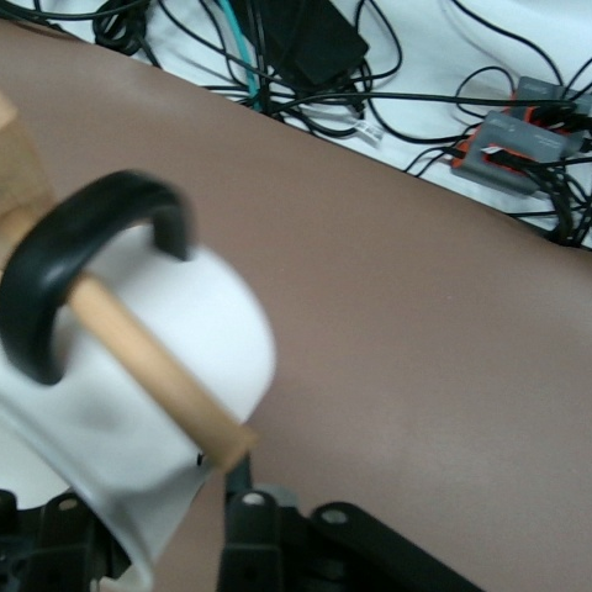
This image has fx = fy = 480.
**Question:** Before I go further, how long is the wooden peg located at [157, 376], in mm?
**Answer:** That's around 51 mm.

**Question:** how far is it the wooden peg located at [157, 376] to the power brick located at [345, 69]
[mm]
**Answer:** About 501 mm, straight-line.

